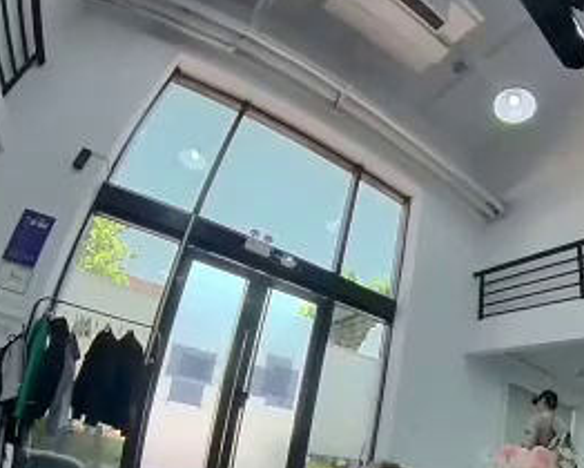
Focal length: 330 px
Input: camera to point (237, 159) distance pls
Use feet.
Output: 12.9 ft.
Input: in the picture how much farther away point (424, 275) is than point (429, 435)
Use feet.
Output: 2.9 ft.
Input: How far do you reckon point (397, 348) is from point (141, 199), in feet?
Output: 10.1 ft.
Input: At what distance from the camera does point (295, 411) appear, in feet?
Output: 10.0 ft.
